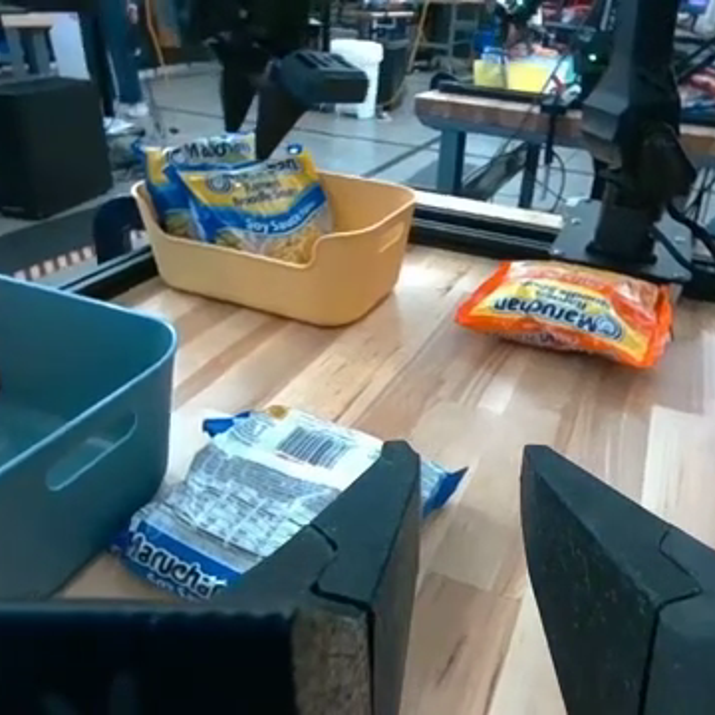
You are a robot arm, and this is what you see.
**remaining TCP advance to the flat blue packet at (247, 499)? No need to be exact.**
14 centimetres.

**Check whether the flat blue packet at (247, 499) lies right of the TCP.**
No.

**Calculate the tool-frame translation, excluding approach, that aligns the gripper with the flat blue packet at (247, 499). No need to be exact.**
8 centimetres to the left; 9 centimetres down.

